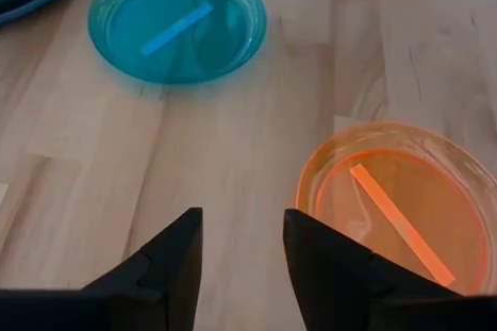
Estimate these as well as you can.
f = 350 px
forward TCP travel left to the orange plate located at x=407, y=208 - 5.0 inches
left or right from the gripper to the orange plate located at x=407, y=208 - right
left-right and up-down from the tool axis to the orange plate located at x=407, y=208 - right by 5.0 inches / down by 2.2 inches
